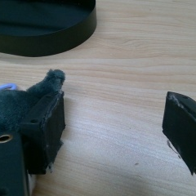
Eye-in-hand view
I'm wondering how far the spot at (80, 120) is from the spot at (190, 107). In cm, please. 10.3 cm
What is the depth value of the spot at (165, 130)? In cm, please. 10.0 cm
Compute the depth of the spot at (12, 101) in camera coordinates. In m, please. 0.122 m
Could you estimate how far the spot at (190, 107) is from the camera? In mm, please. 80 mm
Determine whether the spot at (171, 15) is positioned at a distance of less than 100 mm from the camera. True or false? false
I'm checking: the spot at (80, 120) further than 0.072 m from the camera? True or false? true
